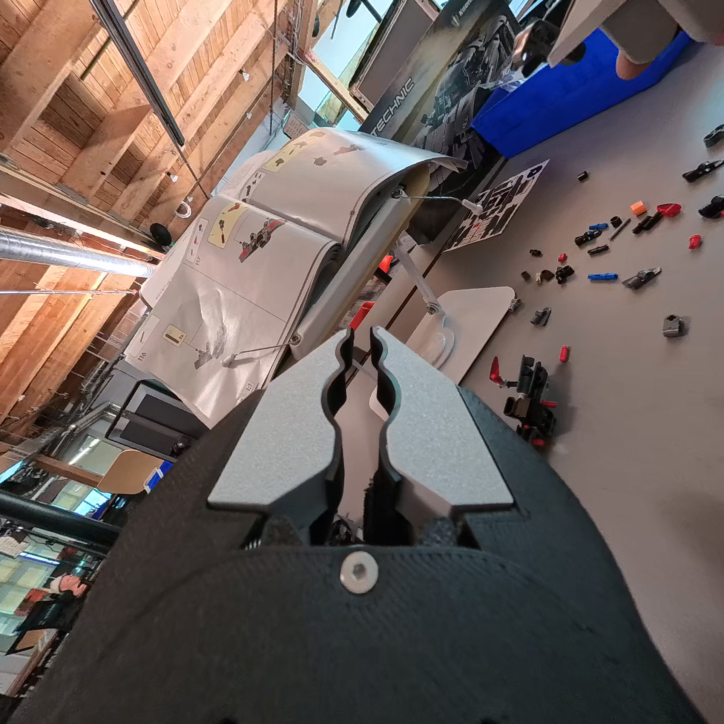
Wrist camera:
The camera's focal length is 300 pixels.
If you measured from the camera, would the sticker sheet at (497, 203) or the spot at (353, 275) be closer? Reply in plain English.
In the depth comparison of the sticker sheet at (497, 203) and the spot at (353, 275), the closer one is the spot at (353, 275).
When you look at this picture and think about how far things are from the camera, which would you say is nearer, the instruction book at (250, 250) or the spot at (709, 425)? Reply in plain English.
In the comparison between the instruction book at (250, 250) and the spot at (709, 425), the closer to the camera is the spot at (709, 425).
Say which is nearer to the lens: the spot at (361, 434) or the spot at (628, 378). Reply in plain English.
Weighing the spot at (361, 434) against the spot at (628, 378) for camera distance, the nearer is the spot at (628, 378).
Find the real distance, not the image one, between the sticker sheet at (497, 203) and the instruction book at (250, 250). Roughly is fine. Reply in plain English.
The distance of the sticker sheet at (497, 203) from the instruction book at (250, 250) is about 44 centimeters.
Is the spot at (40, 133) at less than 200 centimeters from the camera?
No
